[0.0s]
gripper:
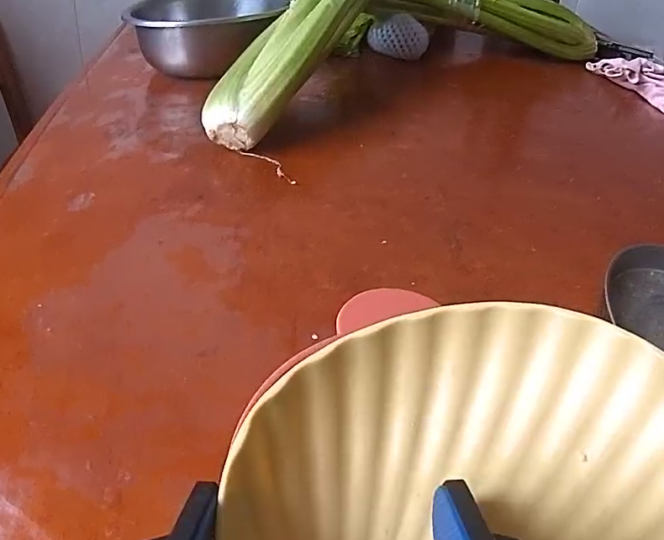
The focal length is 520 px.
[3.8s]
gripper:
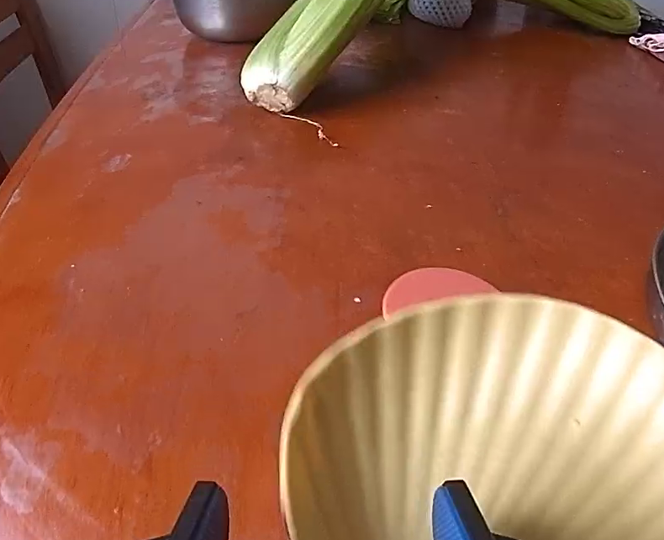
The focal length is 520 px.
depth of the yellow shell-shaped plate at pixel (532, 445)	14.2 centimetres.
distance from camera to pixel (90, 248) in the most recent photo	24.0 centimetres.
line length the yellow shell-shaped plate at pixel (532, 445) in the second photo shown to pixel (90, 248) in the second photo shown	21.7 centimetres.
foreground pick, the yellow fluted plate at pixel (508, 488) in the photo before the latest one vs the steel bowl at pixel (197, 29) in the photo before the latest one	The yellow fluted plate.
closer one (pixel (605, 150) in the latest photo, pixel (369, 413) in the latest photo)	Pixel (369, 413) in the latest photo.
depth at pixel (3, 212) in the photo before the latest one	28.6 centimetres.
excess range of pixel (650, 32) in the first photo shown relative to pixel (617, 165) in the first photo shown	75.4 centimetres.
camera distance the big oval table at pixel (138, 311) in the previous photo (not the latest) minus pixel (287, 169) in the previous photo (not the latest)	-9.8 centimetres.
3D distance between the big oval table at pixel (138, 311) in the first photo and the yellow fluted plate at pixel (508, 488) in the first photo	17.7 centimetres.
